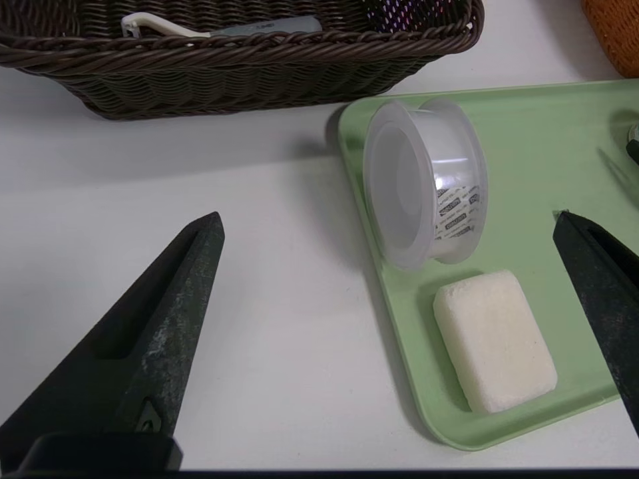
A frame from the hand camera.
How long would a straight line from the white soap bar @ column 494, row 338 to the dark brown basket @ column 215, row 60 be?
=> 235 mm
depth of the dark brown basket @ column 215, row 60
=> 234 mm
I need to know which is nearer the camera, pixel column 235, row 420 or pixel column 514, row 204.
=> pixel column 235, row 420
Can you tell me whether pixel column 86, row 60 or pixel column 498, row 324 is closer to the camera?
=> pixel column 86, row 60
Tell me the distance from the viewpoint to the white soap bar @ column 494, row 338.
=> 269 mm
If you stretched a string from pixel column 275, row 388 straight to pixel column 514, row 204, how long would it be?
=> 236 mm
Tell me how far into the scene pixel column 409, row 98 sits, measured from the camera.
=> 362 mm
